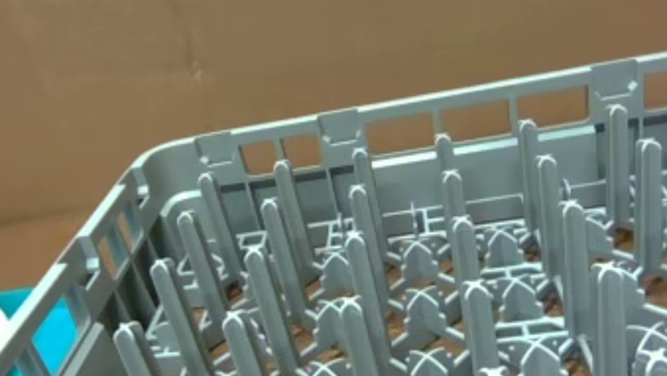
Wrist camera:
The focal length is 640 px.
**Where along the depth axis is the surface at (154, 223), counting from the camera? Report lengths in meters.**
0.458 m.

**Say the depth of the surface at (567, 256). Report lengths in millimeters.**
The camera is 334 mm from the surface at (567, 256).

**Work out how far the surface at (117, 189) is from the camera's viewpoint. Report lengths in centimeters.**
The camera is 41.6 cm from the surface at (117, 189).

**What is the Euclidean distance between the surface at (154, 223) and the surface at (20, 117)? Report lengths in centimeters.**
I get 26.6 cm.

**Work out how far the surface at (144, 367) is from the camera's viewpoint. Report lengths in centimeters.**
30.0 cm.

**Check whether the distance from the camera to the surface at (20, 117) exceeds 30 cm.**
yes

